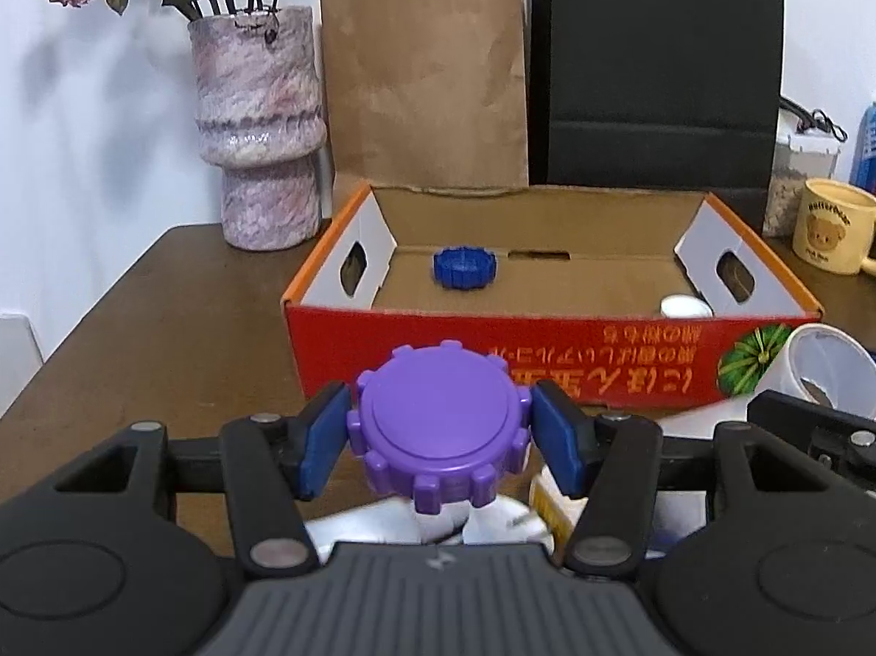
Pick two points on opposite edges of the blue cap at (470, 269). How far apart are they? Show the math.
Real size ≈ 5.5 cm
Edges: (433, 269), (497, 269)
Size in pixels = 497 - 433 = 64 px
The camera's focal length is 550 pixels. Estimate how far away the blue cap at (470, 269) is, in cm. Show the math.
Distance from the camera = focal length × real size / size in pixels = 550 × 5.5 / 64 = 47.3 cm
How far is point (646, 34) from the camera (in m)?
0.47
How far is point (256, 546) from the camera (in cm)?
6.0
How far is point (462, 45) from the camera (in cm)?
51.7
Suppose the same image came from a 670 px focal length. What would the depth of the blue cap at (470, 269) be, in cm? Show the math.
Distance from the camera = focal length × real size / size in pixels = 670 × 5.5 / 64 = 57.6 cm
